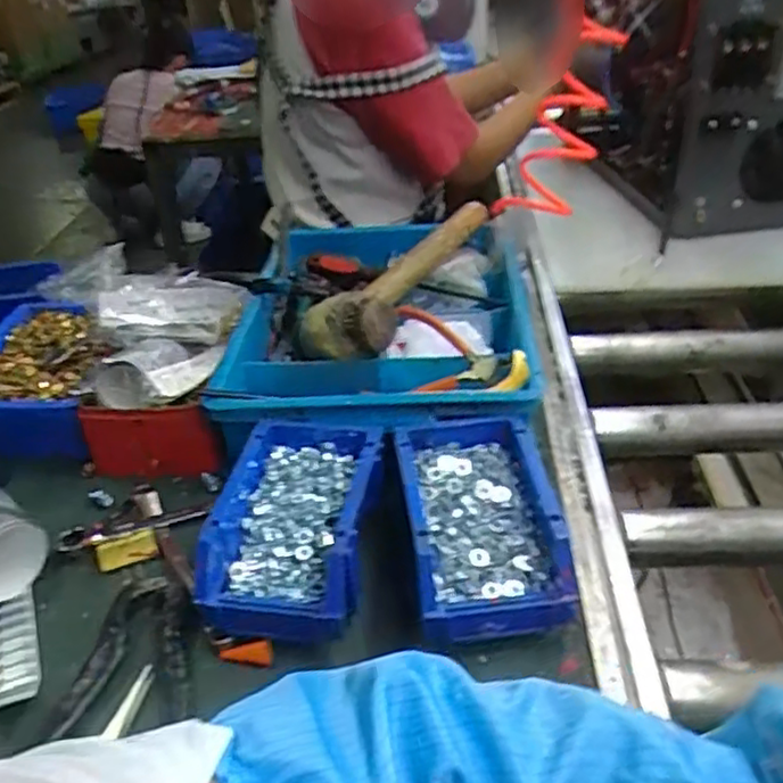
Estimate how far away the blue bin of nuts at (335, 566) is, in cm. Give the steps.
Opposite edges: (287, 423), (287, 642)
Real size ≈ 16.1 cm
Size in the image = 642 - 423 = 219 px
Focal length ≈ 740 px
Distance = focal length * real size / size in the image = 740 * 16.1 / 219 = 54.4 cm
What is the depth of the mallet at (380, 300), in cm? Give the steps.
Opposite edges: (299, 344), (488, 219)
Real size ≈ 24.0 cm
Size in the image = sqrt((488 - 299)^2 + (344 - 219)^2) = 227 px
Distance = focal length * real size / size in the image = 740 * 24.0 / 227 = 78.2 cm
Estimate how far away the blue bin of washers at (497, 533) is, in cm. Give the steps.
Opposite edges: (469, 418), (505, 638)
Real size ≈ 16.2 cm
Size in the image = sqrt((505 - 469)^2 + (638 - 418)^2) = 223 px
Distance = focal length * real size / size in the image = 740 * 16.2 / 223 = 53.8 cm
